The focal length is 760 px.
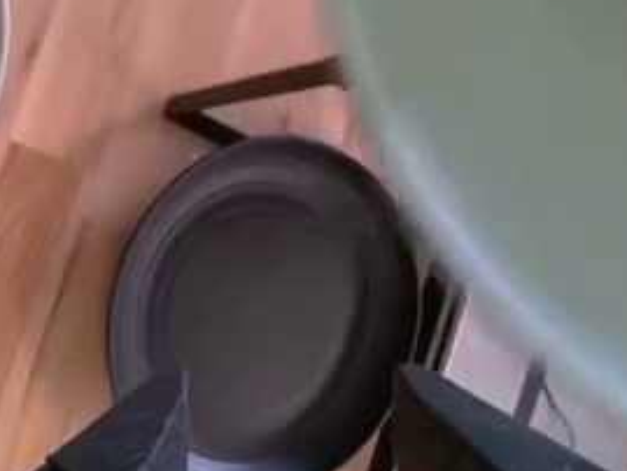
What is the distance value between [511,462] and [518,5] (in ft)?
0.385

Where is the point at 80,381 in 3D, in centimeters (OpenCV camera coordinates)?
(-11.6, 7.2, 36.3)

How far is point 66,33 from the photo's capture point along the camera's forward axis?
345 mm

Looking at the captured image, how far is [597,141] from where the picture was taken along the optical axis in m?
0.168

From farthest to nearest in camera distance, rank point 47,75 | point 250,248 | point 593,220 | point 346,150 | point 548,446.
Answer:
1. point 346,150
2. point 250,248
3. point 47,75
4. point 593,220
5. point 548,446

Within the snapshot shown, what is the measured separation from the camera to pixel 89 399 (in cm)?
36.6

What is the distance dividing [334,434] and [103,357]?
5.77 inches

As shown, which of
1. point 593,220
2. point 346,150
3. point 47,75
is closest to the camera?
point 593,220

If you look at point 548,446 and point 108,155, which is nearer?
point 548,446

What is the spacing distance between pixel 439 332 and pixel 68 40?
28.2 cm

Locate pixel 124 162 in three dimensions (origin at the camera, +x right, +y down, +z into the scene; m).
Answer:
(-0.094, -0.036, 0.367)

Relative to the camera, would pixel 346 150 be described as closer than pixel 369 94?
No

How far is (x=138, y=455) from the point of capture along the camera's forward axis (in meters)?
0.072

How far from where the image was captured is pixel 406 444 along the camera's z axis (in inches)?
3.86

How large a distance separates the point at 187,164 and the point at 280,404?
0.147 m

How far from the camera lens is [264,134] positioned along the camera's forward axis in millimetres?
413

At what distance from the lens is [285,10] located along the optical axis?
0.417m

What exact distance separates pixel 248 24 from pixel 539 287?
294mm

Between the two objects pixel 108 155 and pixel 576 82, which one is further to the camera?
pixel 108 155

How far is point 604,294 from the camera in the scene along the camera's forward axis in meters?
0.155

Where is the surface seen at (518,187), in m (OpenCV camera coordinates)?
(0.040, -0.009, 0.155)

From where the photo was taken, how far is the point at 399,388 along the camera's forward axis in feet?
0.336

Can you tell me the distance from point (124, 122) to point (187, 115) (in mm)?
31
